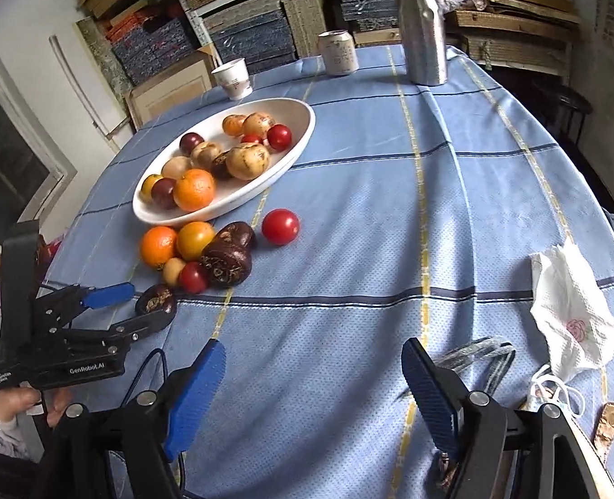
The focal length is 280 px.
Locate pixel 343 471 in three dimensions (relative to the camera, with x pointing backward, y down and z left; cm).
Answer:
(-11.9, 12.4, -2.0)

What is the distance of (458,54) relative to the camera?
39.3 cm

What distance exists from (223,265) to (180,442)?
15.5 centimetres

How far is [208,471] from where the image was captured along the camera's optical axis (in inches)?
5.46

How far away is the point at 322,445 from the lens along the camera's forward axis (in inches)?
5.29

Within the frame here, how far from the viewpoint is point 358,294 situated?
0.191 meters

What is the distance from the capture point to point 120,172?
0.508m

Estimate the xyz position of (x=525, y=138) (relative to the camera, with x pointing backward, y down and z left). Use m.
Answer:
(-0.227, -0.133, -0.247)

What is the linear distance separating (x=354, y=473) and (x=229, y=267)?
0.168 m

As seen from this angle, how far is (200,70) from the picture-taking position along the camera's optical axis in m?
1.137

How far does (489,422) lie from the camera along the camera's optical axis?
52 millimetres

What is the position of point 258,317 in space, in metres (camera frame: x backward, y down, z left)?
(-0.205, 0.051, 0.037)

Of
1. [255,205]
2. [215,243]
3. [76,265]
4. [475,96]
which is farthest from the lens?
[76,265]

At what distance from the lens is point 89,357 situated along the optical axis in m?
0.136

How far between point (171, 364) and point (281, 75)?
605 millimetres

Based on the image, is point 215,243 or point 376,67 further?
point 376,67

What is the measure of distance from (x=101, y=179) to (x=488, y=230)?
736 mm

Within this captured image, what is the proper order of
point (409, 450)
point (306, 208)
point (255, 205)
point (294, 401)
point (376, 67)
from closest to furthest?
point (409, 450), point (294, 401), point (306, 208), point (255, 205), point (376, 67)

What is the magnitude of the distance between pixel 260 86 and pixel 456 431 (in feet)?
2.173

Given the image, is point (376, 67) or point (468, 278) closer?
point (468, 278)

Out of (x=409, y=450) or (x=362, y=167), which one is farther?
(x=362, y=167)

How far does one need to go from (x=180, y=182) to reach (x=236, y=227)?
0.091 m

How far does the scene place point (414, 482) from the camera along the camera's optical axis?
0.104m
